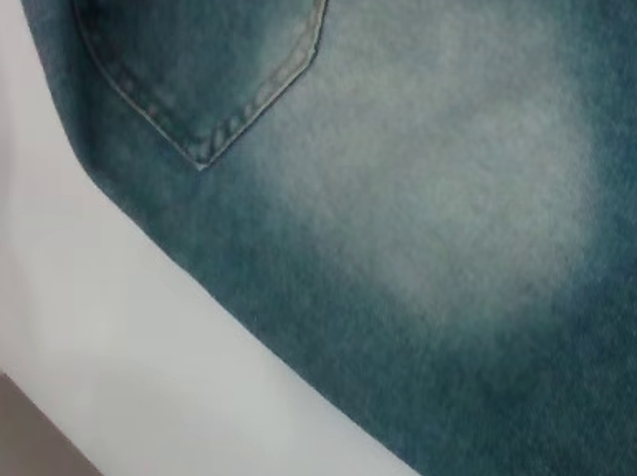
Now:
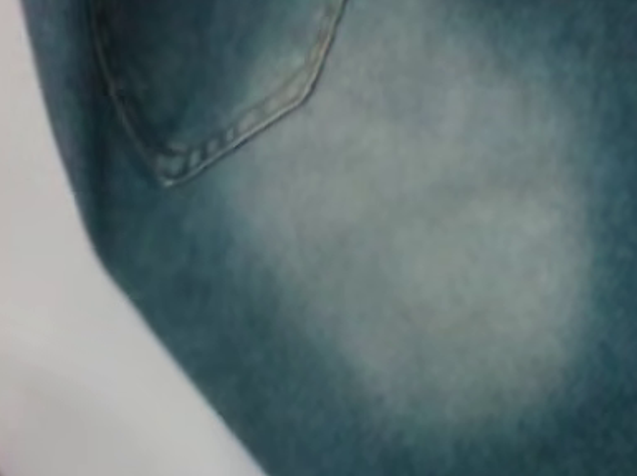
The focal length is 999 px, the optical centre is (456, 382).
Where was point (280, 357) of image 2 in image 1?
[327, 299]
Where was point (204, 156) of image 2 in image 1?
[228, 134]
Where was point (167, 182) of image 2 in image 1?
[201, 166]
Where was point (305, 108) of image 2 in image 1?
[312, 69]
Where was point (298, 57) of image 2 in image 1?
[300, 24]
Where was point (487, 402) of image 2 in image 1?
[519, 294]
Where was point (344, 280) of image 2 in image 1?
[373, 215]
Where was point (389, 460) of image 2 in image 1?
[440, 366]
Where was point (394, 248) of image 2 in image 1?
[413, 176]
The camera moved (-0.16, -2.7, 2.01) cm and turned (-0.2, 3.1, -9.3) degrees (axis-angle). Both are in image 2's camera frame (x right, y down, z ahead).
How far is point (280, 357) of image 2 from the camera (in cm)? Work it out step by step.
Match in image 1: (327, 299)
Lens distortion: small
With the camera's turn undone = (327, 299) rotated by (0.2, -3.1, 9.3) degrees = (287, 270)
Disparity in y = 270 - 357 = -87 px
Pixels from centre = 270 - 382 = -112 px
Depth = (focal length * move down - pixels from centre * move ahead) / disparity = (999 * (-2.7) - (-112) * 2.01) / (-87) = (-2697.3 - (-225.12)) / (-87) = -2472.18 / (-87) = 28.4 cm
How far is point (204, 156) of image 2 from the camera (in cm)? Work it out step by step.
Match in image 1: (228, 134)
Lens distortion: small
With the camera's turn undone = (228, 134) rotated by (0.2, -3.1, 9.3) degrees = (215, 89)
Disparity in y = 89 - 156 = -67 px
Pixels from centre = 89 - 382 = -293 px
Depth = (focal length * move down - pixels from centre * move ahead) / disparity = (999 * (-2.7) - (-293) * 2.01) / (-67) = (-2697.3 - (-588.93)) / (-67) = -2108.37 / (-67) = 31.5 cm
